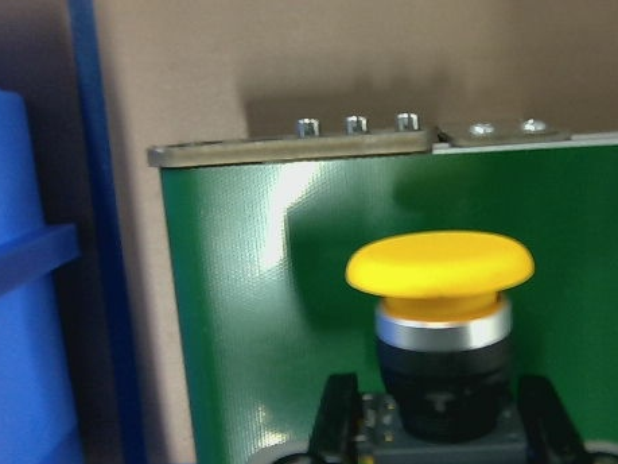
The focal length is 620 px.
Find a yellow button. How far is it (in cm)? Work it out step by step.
Position in the image: (435, 274)
Edge pixels: (346, 275), (531, 275)
Size in pixels = 531 − 346 = 185 px
True size ≈ 4.4 cm
Depth = focal length × true size ÷ size in pixels = 620 × 4.4 ÷ 185 = 14.7 cm
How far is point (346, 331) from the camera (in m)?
0.184
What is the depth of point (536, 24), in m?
0.236
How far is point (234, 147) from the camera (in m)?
0.175
